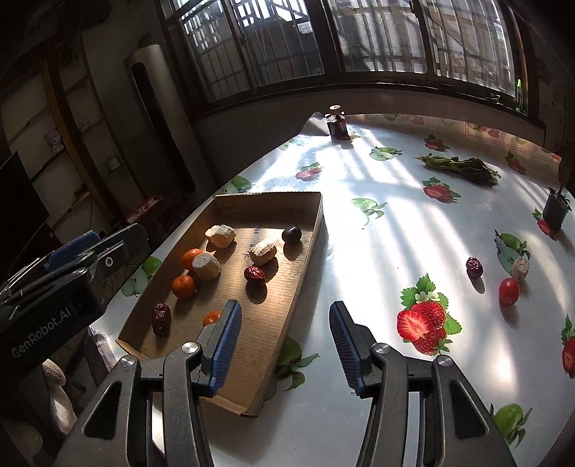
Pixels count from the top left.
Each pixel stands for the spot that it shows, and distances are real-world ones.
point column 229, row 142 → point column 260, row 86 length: 56.8 cm
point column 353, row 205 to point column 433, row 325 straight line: 22.3 cm
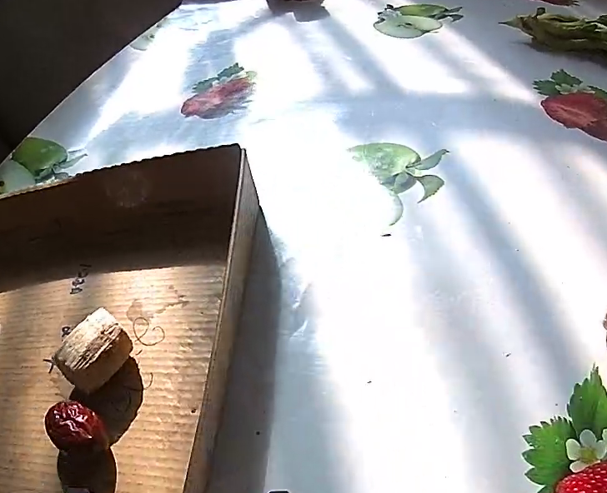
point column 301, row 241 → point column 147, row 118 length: 21.5 cm
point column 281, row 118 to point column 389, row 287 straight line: 16.7 cm
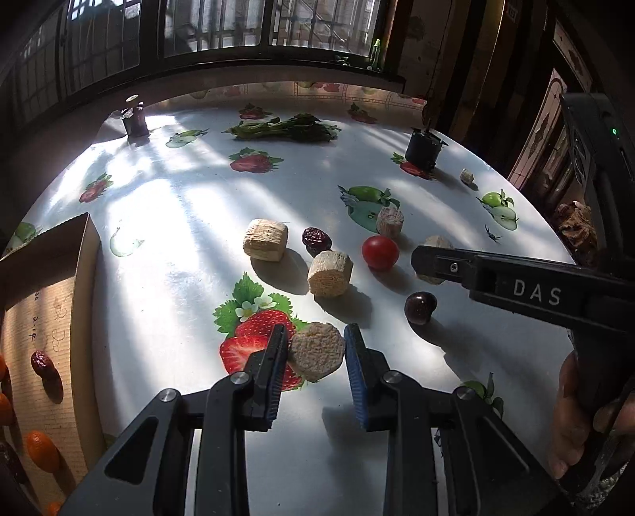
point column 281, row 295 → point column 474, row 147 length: 144.1 cm
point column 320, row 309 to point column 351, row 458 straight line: 11.0 cm
